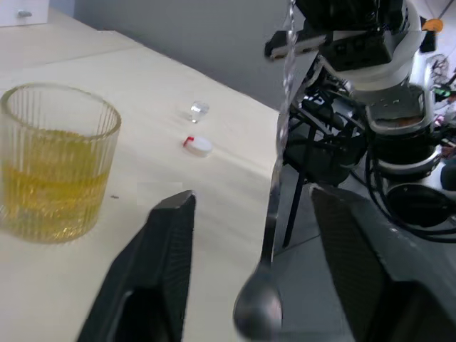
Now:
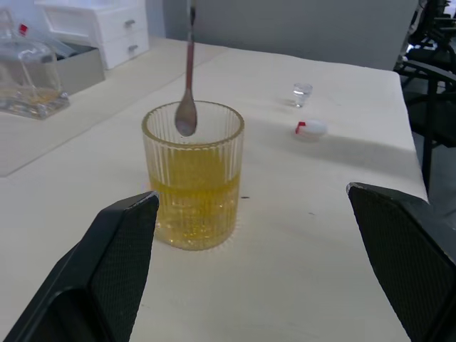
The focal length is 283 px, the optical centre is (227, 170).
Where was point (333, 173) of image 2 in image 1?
[208, 189]
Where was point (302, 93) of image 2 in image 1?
[199, 110]
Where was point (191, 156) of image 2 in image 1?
[56, 145]
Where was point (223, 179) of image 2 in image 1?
[90, 175]
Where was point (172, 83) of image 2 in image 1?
[68, 64]
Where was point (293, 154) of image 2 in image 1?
[176, 165]
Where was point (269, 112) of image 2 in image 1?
[164, 121]
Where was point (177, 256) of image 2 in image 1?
[23, 249]
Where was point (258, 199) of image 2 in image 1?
[130, 201]
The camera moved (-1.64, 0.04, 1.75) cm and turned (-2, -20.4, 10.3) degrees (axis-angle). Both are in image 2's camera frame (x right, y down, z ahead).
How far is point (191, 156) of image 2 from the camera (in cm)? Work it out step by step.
Match in image 1: (56, 145)
Lens distortion: small
Without the rotation = (56, 145) rotated by (2, 20.4, -10.3) degrees = (170, 158)
Parallax in x = 170 - 191 = -21 px
Pixels from centre = 170 - 227 = -57 px
Depth = (focal length * move right - pixels from centre * move ahead) / parallax = (283 * (-1.64) - (-57) * 1.75) / (-21) = (-464.12 - (-99.75)) / (-21) = -364.37 / (-21) = 17.4 cm
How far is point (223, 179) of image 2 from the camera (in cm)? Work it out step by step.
Match in image 1: (90, 175)
Lens distortion: small
Without the rotation = (90, 175) rotated by (2, 20.4, -10.3) degrees = (202, 179)
Parallax in x = 202 - 223 = -21 px
Pixels from centre = 202 - 227 = -25 px
Depth = (focal length * move right - pixels from centre * move ahead) / parallax = (283 * (-1.64) - (-25) * 1.75) / (-21) = (-464.12 - (-43.75)) / (-21) = -420.37 / (-21) = 20.0 cm
